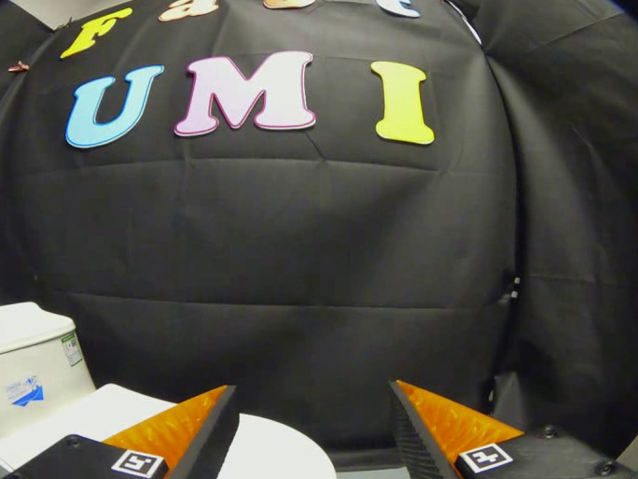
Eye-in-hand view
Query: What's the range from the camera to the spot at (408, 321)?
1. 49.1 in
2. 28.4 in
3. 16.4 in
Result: 2
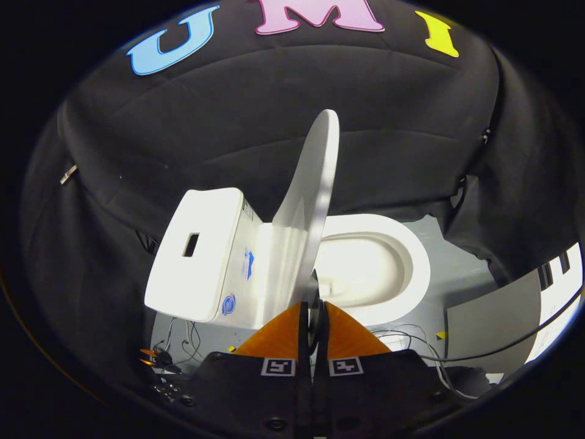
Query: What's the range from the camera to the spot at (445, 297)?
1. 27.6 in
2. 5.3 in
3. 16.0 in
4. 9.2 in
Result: 1
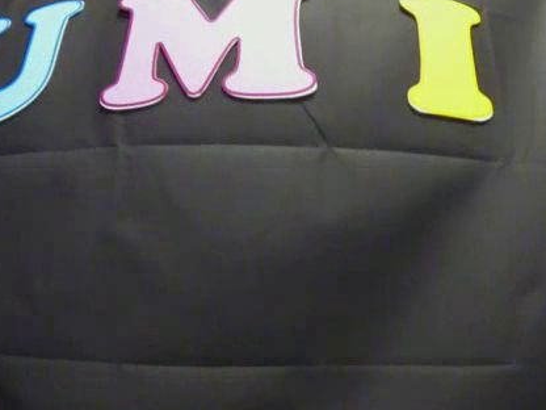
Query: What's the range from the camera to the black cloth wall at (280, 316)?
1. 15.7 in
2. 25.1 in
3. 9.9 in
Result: 2
